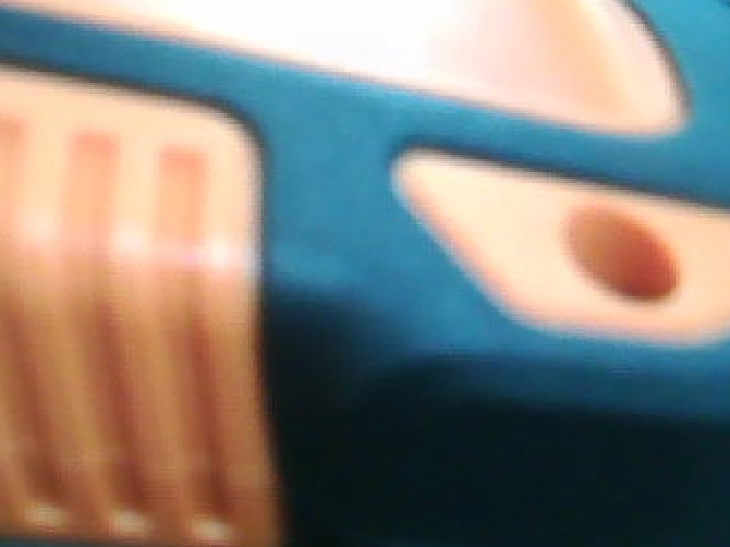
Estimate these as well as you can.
Q1. I need to know if the spot at pixel (317, 33) is closer than 5 in to the camera. Write 1 for yes and 0 for no.
A1. 1

Q2. How far away does the spot at pixel (57, 147) sit from the point where this was shot (inches)?
A2. 2.1

Q3. Estimate the real-world distance between the spot at pixel (626, 70) and the spot at pixel (408, 3). (in inches)
A3. 0.5

Q4. distance from camera to the spot at pixel (120, 3) (inches)?
A4. 2.3

Q5. Work out how far the spot at pixel (408, 3) is from the camera's viewpoint. (in inches)
A5. 2.6

Q6. From this vantage point, how far off is the spot at pixel (181, 5) (inches)?
A6. 2.3

Q7. what depth is the spot at pixel (626, 70) at
(in inches)
A7. 2.6

Q8. What distance separates the spot at pixel (728, 68) from the camera (inches)?
A8. 2.8

